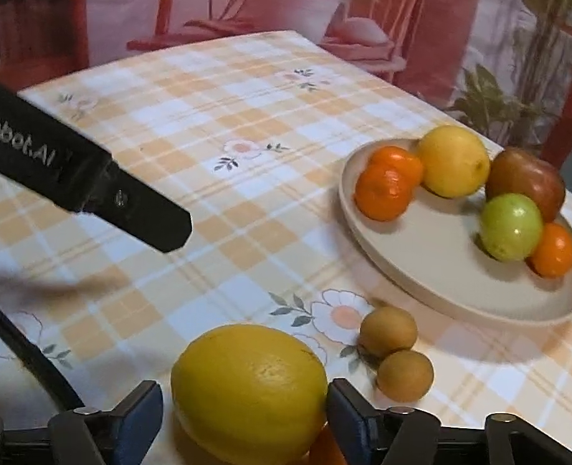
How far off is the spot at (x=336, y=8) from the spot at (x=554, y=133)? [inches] 22.8
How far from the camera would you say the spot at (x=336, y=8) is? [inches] 27.1
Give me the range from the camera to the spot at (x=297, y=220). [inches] 12.3
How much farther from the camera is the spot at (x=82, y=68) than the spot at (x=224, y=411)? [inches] 21.0
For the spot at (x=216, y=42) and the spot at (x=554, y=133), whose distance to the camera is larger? spot at (x=554, y=133)
